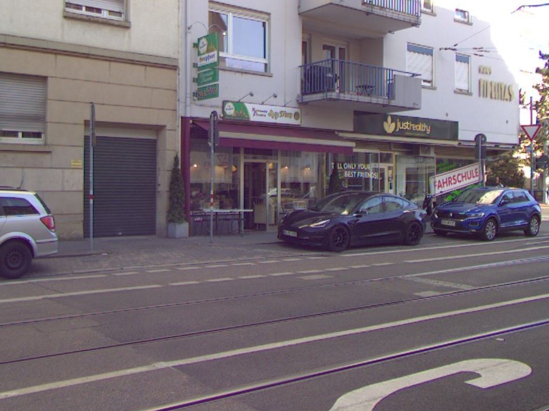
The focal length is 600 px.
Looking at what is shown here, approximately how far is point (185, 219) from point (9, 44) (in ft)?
20.8

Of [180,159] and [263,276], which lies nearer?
[263,276]

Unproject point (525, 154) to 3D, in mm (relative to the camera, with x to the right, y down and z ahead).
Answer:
(24861, -5077, 62926)

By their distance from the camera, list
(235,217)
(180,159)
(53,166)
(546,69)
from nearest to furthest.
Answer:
(53,166) → (180,159) → (235,217) → (546,69)

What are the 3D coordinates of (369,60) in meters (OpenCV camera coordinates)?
(3.43, -5.11, 22.11)

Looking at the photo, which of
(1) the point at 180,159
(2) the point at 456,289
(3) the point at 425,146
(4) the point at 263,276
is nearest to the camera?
(2) the point at 456,289

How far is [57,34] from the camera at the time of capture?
14000 millimetres

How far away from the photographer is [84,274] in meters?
9.87

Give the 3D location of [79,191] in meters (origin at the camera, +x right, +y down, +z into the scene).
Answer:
(-4.95, -0.35, 14.64)

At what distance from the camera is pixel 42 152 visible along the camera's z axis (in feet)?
45.7

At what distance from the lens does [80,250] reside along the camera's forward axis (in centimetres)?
1262

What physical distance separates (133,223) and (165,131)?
2585 millimetres

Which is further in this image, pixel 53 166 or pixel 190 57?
pixel 190 57

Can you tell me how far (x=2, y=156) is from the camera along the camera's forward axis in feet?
43.6

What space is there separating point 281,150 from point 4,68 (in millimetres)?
9429

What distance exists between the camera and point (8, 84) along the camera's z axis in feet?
44.2

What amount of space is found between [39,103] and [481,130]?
18.7 metres

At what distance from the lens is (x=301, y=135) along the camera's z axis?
59.9ft

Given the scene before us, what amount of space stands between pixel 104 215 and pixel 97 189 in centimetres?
67

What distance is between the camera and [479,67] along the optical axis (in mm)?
25733

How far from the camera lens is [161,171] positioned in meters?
16.2

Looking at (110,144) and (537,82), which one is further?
(537,82)

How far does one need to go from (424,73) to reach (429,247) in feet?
35.1
